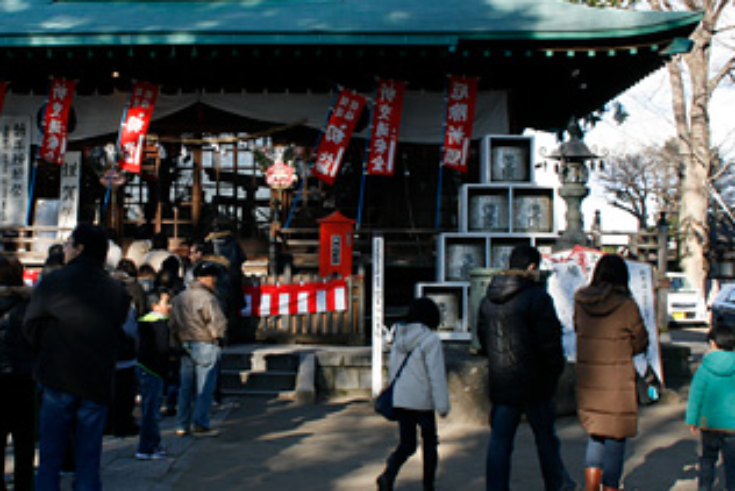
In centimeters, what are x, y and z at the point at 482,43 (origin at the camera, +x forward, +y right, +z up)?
(1412, 154, 273)

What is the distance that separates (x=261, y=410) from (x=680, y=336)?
18308 mm

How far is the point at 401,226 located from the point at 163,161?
3.81 metres

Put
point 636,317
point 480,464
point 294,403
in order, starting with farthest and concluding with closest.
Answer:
point 294,403 > point 480,464 > point 636,317

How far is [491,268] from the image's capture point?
46.4 feet

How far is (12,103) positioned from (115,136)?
164 cm

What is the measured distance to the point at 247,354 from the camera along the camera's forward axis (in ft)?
41.7

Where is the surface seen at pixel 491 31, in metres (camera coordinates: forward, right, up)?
(13.89, 1.63, 2.84)

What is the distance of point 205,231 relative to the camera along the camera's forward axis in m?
15.9

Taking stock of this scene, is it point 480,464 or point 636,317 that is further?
point 480,464

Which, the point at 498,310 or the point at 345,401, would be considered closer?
the point at 498,310

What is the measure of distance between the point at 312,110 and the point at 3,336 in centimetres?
991

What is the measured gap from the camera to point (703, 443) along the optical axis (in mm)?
7761

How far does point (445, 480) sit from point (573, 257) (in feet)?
14.2

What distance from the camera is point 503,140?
587 inches

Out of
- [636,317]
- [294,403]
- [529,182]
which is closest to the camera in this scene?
[636,317]

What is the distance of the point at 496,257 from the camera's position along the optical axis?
47.6ft

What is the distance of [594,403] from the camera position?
709 centimetres

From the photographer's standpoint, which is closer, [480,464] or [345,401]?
[480,464]

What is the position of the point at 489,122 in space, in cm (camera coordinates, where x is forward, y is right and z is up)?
(1552, 178, 182)

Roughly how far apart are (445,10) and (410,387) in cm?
902

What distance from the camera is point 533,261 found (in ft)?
24.8

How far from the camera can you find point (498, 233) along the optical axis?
14.5m
